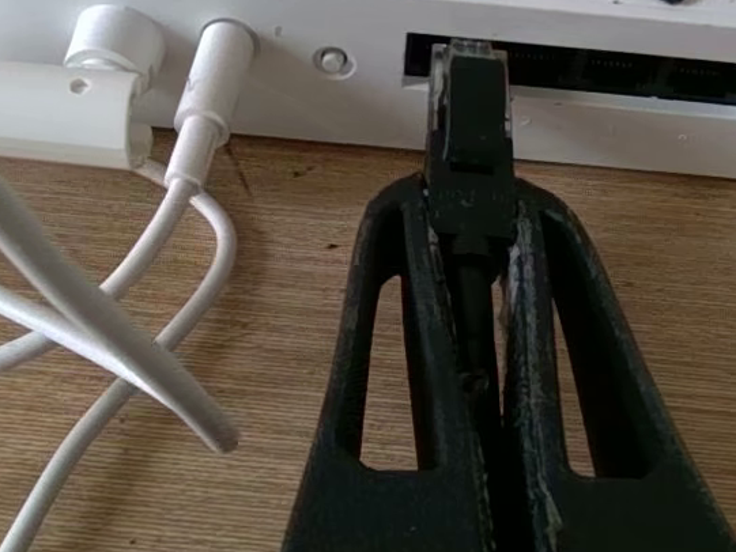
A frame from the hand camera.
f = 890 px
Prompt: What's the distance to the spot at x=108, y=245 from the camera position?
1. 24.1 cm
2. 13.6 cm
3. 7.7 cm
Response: 2. 13.6 cm

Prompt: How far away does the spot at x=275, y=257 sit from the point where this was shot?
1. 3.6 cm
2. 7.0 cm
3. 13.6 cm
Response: 3. 13.6 cm

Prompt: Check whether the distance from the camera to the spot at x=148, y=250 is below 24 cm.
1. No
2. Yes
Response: 2. Yes

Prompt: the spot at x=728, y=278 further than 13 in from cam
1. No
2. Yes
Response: 1. No

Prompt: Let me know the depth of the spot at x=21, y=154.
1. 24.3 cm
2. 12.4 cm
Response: 2. 12.4 cm

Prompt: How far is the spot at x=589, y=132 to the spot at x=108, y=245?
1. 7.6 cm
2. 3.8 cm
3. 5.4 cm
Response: 1. 7.6 cm

